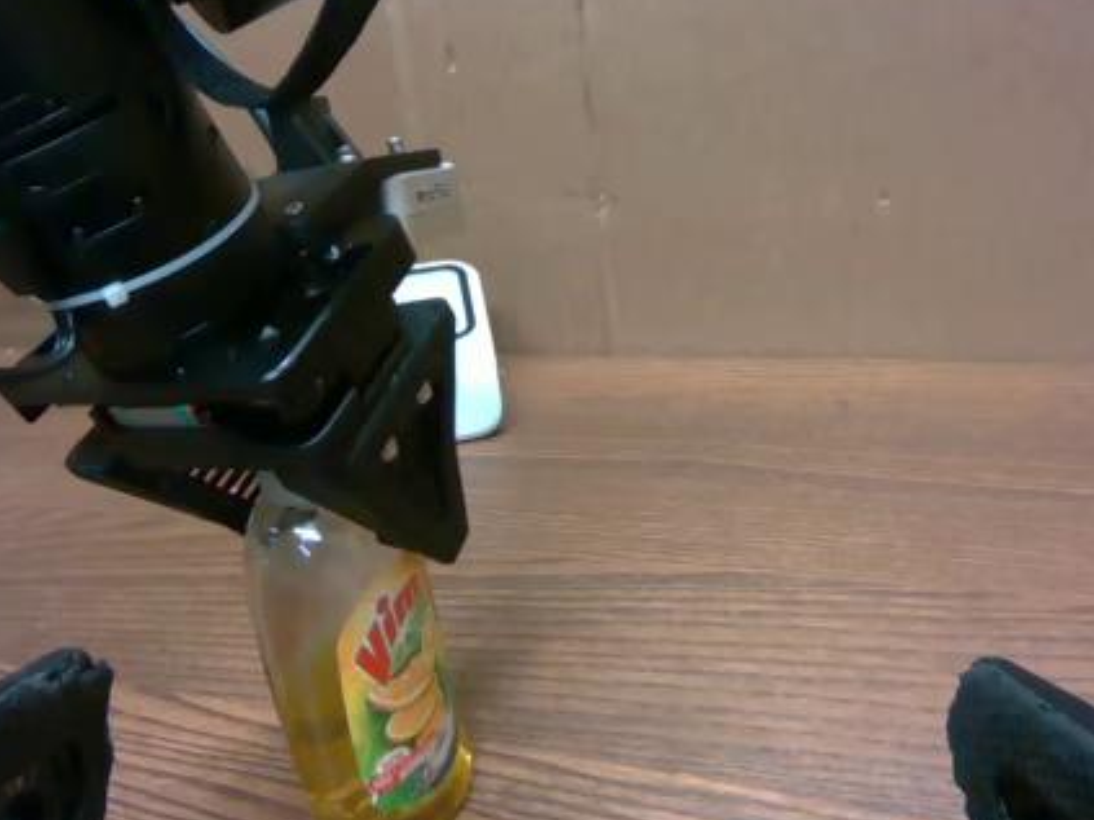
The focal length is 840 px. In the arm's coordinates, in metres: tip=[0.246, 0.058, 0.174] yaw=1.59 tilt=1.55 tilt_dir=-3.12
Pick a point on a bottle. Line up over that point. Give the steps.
Bottle: at (342, 611)
Going straight down, the gripper lands: below the image
Error right in the image: about -0.069 m
Error up in the image: about 0.117 m
Image right, in the arm's axes = (cos(yaw), sin(yaw)) = (cos(1.59), sin(1.59)) = (-0.019, 1.000)
Image up, in the arm's axes = (-sin(yaw), cos(yaw)) = (-1.000, -0.019)
Move = error right * image right + error up * image up = -0.069 * (-0.019, 1.000) + 0.117 * (-1.000, -0.019) = (-0.116, -0.071) m
New position = tip + move = (0.246, 0.058) + (-0.116, -0.071) = (0.130, -0.013) m
Distance to move = sqrt((-0.116)^2 + (-0.071)^2) = 0.136 m
Lined up to begin with (within 0.02 m)? 0.136 >= 0.02, so no
